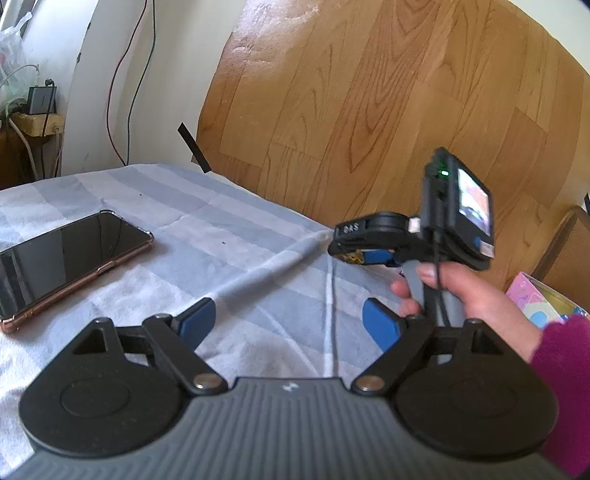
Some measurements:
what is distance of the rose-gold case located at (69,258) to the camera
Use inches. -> 6.2 in
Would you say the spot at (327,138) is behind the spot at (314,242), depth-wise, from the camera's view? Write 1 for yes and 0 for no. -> 1
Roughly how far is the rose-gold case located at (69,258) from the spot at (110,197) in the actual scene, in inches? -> 5.5 in
